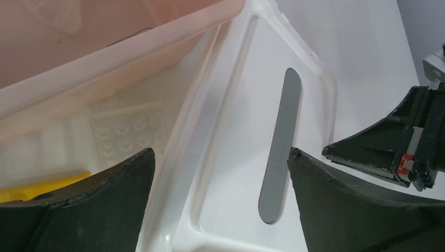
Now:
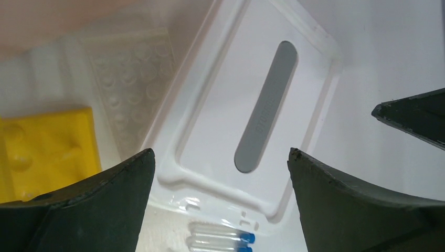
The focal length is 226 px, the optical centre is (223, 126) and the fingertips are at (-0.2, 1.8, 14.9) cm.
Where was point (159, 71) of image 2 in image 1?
[154, 137]
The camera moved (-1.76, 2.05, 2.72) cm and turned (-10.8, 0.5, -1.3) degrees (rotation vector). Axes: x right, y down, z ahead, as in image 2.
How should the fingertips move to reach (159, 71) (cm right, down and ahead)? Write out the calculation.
Match in image 1: (154, 137)
Lens distortion: small
With the camera's turn undone = (154, 137) rotated by (10.8, -0.5, 1.3) degrees = (151, 93)
Shift in y = 93 - 71 = 22 px
Pixels from centre = 93 - 126 = -33 px
Depth = (focal length * move down - pixels from centre * move ahead) / shift = (226 * 2.05 - (-33) * 2.72) / 22 = (463.3 - (-89.76)) / 22 = 553.06 / 22 = 25.1 cm
Right of the camera = (x - centre x) * depth / focal length = (159 - 223) * 25.1 / 226 = -7.1 cm
Down from the camera = (y - centre y) * depth / focal length = (71 - 126) * 25.1 / 226 = -6.1 cm
From the fingertips = (right, down, depth) - fingertips = (-7.1, -6.1, 25.1) - (-0.2, 1.8, 14.9) = (-6.9, -7.9, 10.2) cm
Would the fingertips close on that exact spot? no
